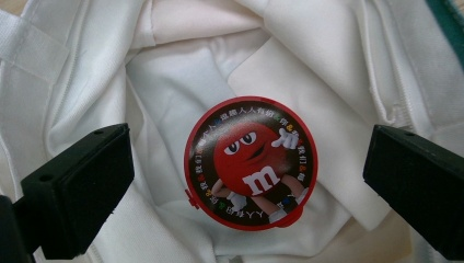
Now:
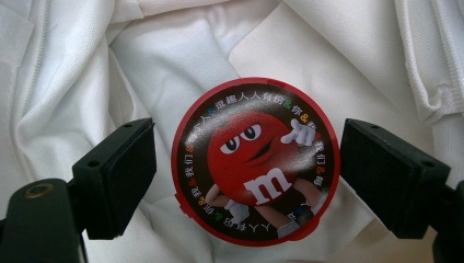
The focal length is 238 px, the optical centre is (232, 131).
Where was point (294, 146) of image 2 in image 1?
[282, 149]
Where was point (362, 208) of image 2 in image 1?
[342, 209]
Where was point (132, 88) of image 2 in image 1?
[143, 104]
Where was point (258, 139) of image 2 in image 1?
[254, 144]
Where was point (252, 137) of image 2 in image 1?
[249, 142]
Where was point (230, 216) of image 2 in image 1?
[231, 205]
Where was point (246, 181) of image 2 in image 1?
[244, 176]
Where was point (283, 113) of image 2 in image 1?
[273, 123]
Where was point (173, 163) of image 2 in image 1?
[185, 163]
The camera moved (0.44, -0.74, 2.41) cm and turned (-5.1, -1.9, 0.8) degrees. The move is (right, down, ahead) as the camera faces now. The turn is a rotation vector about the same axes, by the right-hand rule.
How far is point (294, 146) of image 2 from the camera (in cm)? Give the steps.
In image 1: (282, 149)
Lens distortion: small
With the camera's turn undone = (282, 149) rotated by (5.1, 1.9, -0.8) degrees = (290, 127)
Disparity in y = 127 - 146 = -19 px
Pixels from centre = 127 - 131 = -4 px
Depth = (focal length · move down - pixels from centre · move ahead) / disparity = (238 · (-0.74) - (-4) · 2.41) / (-19) = (-176.12 - (-9.64)) / (-19) = -166.48 / (-19) = 8.8 cm
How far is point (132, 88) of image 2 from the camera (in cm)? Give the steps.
In image 1: (143, 104)
Lens distortion: small
With the camera's turn undone = (143, 104) rotated by (5.1, 1.9, -0.8) degrees = (150, 84)
Disparity in x = 150 - 132 = 18 px
Pixels from centre = 150 - 232 = -82 px
Depth = (focal length · move right - pixels from centre · move ahead) / disparity = (238 · 0.44 - (-82) · 2.41) / 18 = (104.72 - (-197.62)) / 18 = 302.34 / 18 = 16.8 cm
